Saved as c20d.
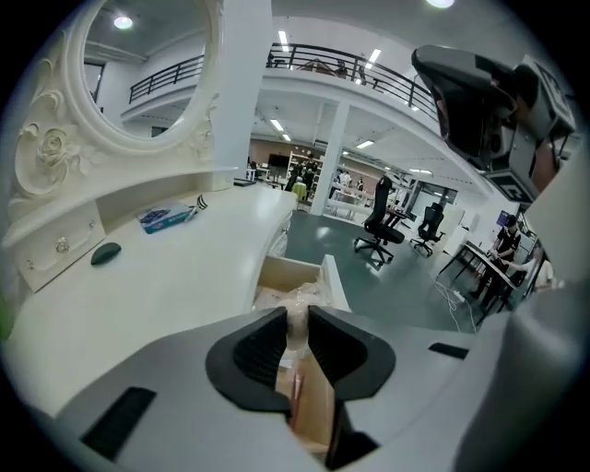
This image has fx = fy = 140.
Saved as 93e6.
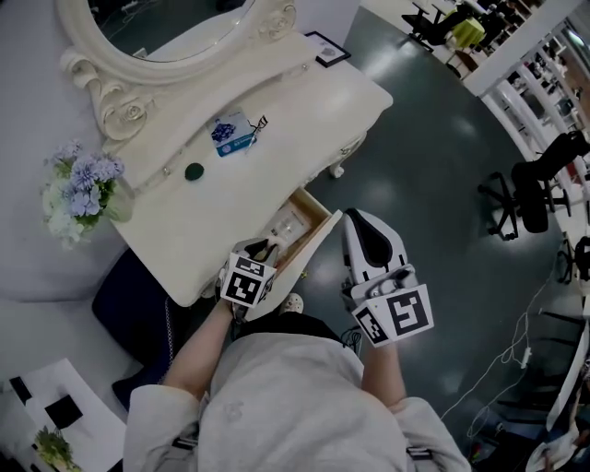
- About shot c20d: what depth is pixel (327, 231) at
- 2.363 meters.
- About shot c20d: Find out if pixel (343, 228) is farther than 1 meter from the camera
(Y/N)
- Y.
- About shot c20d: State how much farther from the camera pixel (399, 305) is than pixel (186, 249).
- 0.938 meters.
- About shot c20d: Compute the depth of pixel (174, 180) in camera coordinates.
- 0.352 meters.
